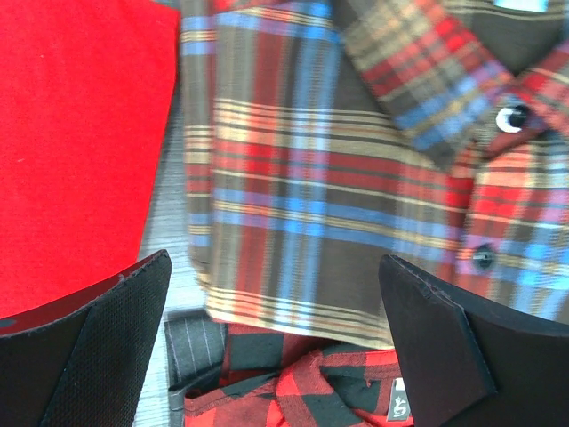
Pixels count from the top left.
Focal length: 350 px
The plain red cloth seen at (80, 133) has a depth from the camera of 208 mm.
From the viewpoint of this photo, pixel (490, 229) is 168 mm away.
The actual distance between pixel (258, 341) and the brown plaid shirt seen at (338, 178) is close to 125 mm.
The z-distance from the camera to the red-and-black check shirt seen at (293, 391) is 237 mm.
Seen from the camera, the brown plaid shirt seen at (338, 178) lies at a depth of 197 mm.
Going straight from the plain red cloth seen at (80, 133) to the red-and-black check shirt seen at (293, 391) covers 215 mm.
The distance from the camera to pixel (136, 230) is 225 mm.
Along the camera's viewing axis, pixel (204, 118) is 213 mm out.
